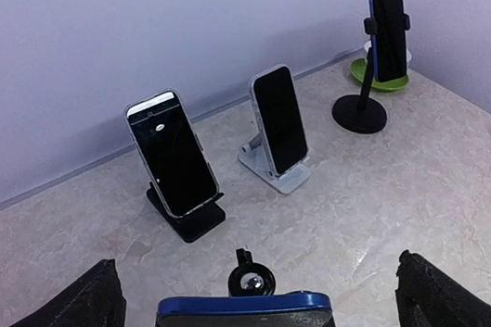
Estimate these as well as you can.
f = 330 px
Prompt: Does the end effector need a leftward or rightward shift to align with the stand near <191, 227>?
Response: Left.

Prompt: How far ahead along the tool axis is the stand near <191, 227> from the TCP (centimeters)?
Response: 25cm.

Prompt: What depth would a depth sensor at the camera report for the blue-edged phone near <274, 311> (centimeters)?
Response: 11cm.

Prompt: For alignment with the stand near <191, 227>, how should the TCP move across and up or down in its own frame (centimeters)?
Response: 9cm to the left / 23cm down.

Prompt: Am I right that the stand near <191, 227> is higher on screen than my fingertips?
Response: Yes.

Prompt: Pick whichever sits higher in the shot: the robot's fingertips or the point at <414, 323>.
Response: The robot's fingertips.

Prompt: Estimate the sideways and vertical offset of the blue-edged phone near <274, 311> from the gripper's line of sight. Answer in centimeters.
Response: 1cm to the right / 3cm down.

